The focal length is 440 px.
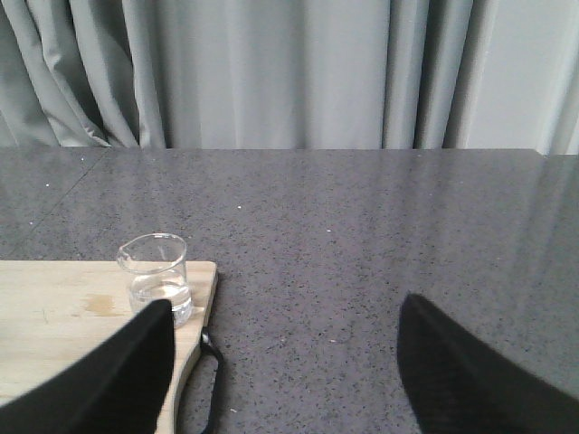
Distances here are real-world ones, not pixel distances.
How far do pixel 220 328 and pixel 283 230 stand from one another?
16.0 centimetres

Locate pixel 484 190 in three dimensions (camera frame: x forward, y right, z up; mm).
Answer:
(583, 251, 23)

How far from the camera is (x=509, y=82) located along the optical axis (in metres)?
0.653

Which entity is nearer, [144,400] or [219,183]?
[144,400]

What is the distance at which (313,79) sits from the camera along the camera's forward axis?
66.6cm

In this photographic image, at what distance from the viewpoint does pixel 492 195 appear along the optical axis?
57.0 centimetres

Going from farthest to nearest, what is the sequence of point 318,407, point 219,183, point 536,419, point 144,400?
point 219,183 → point 318,407 → point 144,400 → point 536,419

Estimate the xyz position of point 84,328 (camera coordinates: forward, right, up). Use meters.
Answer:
(0.341, -0.159, -0.092)

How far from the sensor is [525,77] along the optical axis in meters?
0.648

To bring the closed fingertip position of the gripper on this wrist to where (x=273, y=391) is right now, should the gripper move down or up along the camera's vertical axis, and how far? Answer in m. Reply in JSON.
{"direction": "down", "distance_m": 0.097}

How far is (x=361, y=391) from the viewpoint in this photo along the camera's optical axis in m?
0.312

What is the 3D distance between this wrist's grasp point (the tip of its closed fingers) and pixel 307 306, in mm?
276

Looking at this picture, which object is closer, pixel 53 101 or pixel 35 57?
pixel 35 57

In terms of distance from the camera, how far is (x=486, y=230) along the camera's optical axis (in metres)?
0.498

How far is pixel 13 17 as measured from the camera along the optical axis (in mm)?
594

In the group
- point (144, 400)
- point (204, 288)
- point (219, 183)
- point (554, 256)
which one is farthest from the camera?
point (219, 183)

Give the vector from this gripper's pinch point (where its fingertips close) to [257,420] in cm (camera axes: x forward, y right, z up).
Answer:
(17.5, -2.4, -10.8)

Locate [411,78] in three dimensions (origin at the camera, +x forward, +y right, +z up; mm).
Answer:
(650, 173, 189)

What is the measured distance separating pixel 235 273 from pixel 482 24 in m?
0.490

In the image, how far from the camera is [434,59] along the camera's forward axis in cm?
64.9

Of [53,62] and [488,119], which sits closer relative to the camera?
[53,62]

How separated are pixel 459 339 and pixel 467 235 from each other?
0.428m

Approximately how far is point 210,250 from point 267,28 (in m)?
0.341

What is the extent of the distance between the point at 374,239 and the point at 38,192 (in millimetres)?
428

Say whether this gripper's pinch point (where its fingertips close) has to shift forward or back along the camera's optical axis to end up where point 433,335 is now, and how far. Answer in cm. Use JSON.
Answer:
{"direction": "back", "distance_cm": 2.3}

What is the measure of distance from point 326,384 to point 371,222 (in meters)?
0.233

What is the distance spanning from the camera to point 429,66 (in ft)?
2.163
